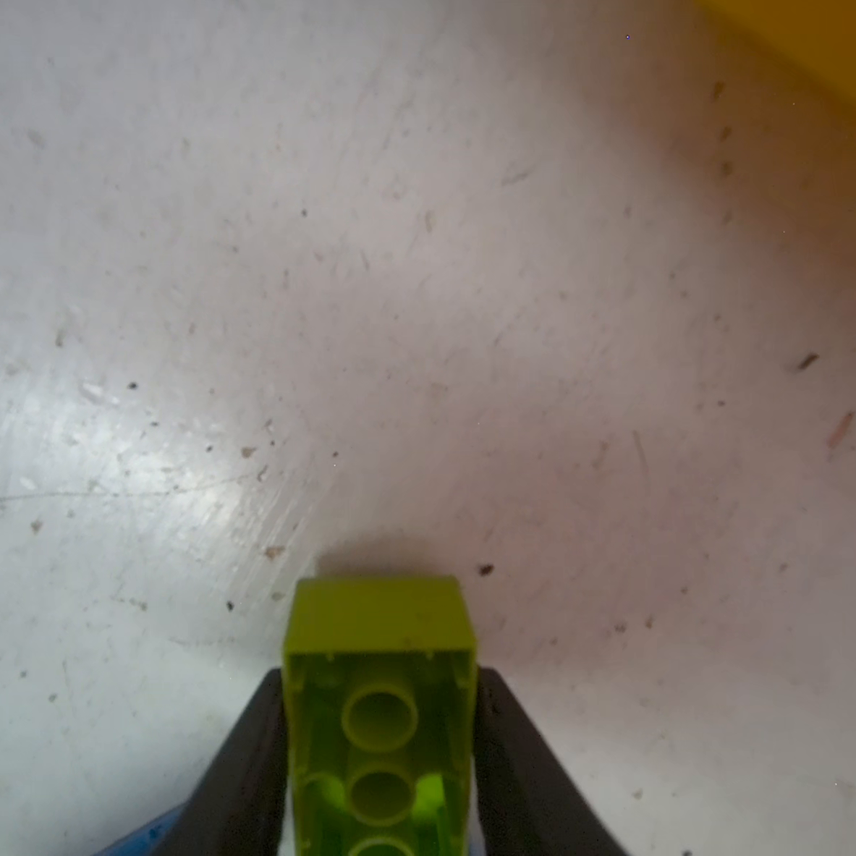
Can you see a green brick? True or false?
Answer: True
